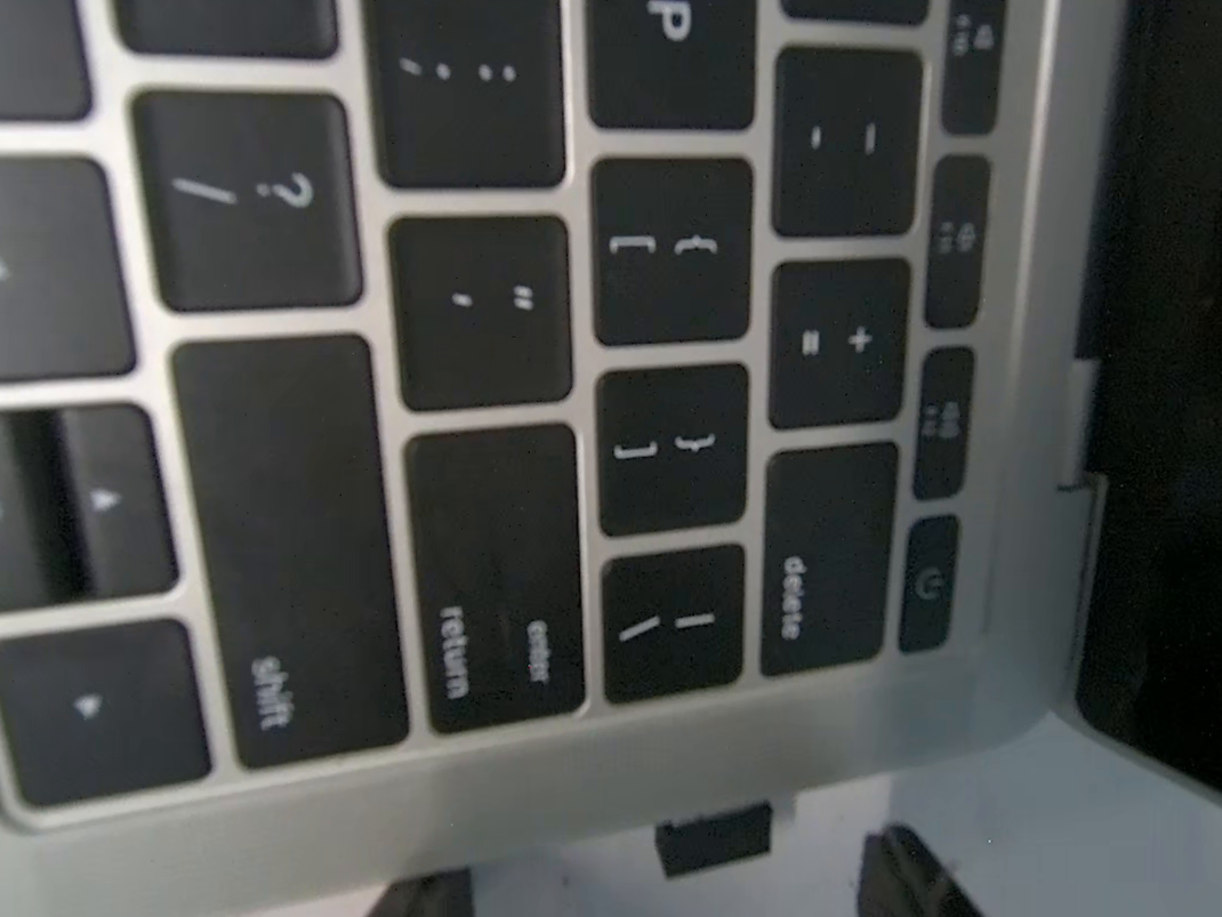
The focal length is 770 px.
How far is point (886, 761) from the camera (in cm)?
9.6
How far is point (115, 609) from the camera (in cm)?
6.8
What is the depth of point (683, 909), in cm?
10.7
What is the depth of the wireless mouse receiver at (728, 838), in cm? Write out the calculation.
True size: about 1.5 cm
Opposite edges: (658, 853), (771, 829)
Apparent size = sqrt((771 - 658)^2 + (853 - 829)^2) = 116 px
Distance from the camera = focal length * true size / apparent size = 770 * 1.5 / 116 = 10.0 cm
